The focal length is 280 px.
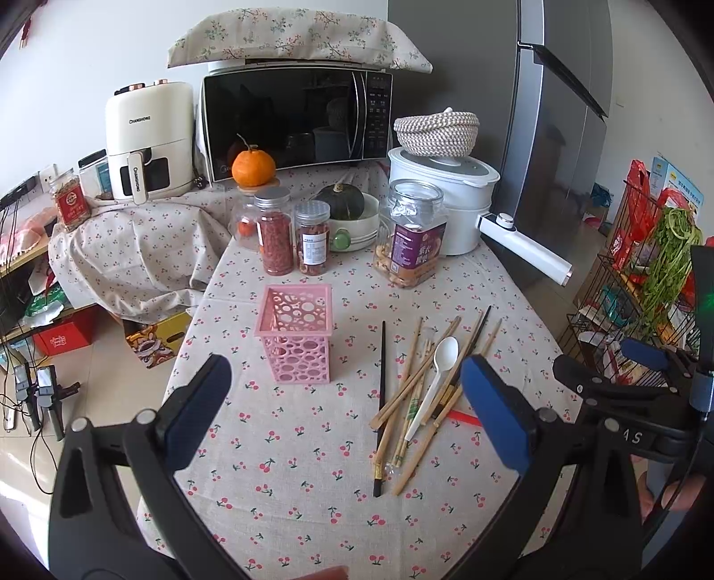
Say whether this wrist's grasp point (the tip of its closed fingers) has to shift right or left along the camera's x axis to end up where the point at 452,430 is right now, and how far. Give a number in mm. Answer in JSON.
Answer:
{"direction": "right", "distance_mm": 123}

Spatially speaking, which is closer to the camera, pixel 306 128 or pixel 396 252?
pixel 396 252

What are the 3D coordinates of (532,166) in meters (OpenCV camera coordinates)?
(0.435, -0.265, 0.489)

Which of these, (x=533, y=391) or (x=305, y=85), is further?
(x=305, y=85)

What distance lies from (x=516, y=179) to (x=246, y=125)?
0.619 m

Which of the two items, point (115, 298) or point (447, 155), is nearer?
point (447, 155)

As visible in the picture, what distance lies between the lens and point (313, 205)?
434 millimetres

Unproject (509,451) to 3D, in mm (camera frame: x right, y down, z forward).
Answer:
(53, 55, 64)

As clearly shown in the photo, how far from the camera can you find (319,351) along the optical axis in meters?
0.275

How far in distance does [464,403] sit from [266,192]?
40.7 centimetres

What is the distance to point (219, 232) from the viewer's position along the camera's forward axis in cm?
60.1

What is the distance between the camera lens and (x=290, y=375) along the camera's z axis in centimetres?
30.5

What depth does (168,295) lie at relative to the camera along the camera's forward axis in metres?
0.591

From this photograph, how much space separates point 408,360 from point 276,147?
0.507m

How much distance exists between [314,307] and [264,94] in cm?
45.6

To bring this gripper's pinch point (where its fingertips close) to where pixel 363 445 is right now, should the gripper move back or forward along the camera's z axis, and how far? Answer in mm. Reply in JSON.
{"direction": "forward", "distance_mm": 124}

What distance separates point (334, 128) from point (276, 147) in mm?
143

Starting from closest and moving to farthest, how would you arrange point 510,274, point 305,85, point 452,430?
point 452,430 → point 305,85 → point 510,274

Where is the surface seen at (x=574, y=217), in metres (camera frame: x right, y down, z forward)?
(0.979, -0.268, 0.840)

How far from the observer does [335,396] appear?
303 millimetres

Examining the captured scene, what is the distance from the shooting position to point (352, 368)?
0.336m

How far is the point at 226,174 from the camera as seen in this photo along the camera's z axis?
52.5 cm

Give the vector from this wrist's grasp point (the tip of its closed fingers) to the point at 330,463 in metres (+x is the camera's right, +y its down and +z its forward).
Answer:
(-0.015, 0.154, 0.106)

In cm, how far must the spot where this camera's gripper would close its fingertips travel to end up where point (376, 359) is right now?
23.2

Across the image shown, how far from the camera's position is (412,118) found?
44.2 centimetres

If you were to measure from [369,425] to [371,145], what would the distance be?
623 mm

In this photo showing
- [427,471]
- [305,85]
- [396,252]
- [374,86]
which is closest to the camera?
[427,471]
